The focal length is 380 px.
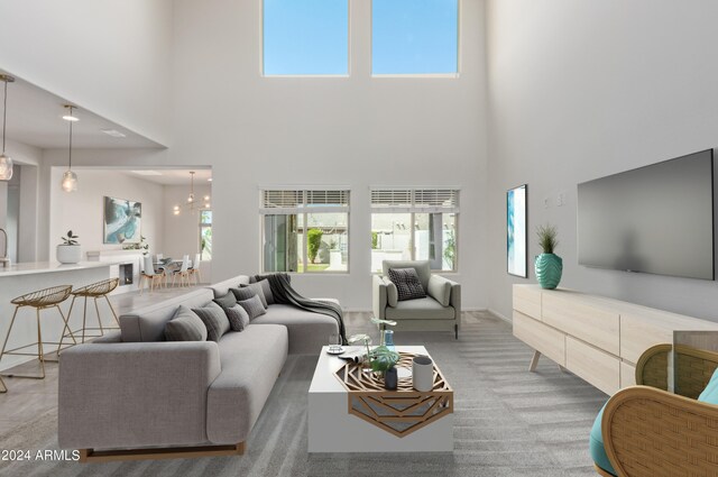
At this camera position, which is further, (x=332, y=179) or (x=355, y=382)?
(x=332, y=179)

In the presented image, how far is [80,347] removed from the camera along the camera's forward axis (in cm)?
221

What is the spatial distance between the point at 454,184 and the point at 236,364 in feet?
17.3

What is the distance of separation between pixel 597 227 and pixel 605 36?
182 centimetres

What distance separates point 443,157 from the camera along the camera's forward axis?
6789mm

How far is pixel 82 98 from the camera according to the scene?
4520mm

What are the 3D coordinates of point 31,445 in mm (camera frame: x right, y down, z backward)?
(-2092, 1320, -2406)

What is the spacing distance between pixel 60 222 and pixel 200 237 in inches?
186

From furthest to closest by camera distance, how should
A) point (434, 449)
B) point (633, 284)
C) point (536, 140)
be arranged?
point (536, 140) → point (633, 284) → point (434, 449)

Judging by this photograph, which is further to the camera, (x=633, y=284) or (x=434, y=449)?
(x=633, y=284)

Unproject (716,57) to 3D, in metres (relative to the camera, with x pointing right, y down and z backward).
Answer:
(2.34, -1.18, -2.46)

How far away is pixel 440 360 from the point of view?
4.07 meters

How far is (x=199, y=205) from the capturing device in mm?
11547

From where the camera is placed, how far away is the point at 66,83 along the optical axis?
14.0 feet

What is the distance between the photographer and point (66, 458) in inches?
88.8

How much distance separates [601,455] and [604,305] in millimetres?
1581

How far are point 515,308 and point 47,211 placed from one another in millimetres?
7860

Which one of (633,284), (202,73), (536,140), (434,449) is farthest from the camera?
(202,73)

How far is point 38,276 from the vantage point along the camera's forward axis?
166 inches

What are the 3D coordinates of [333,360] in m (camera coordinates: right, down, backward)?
(-0.20, 0.95, -2.94)

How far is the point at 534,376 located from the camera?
11.8 ft

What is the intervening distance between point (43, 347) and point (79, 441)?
9.84 feet

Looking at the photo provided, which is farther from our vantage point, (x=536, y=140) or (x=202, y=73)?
(x=202, y=73)
